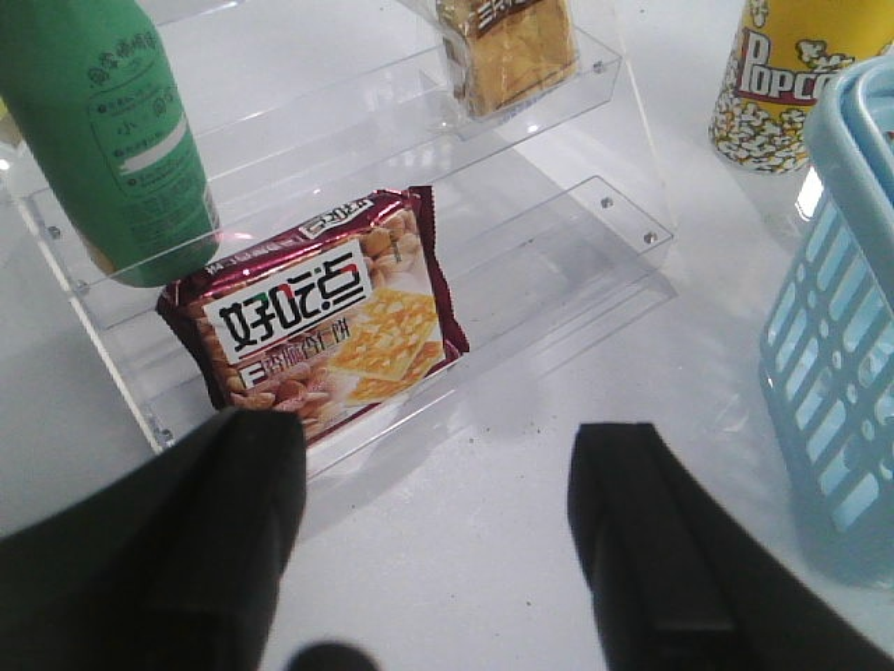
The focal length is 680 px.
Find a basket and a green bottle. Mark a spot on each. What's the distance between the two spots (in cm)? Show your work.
Basket: at (827, 338), depth ≈ 34.5 cm
Green bottle: at (88, 90), depth ≈ 26.4 cm
Gap in the image plane ≈ 34.2 cm
Depth gap = 34.5 − 26.4 = 8.1 cm
Distance = √(gap in the image plane² + depth gap²) = √(34.2² + 8.1²) = 35.1 cm
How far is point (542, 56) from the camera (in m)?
0.42
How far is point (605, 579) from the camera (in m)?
0.09
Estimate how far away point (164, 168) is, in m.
0.30
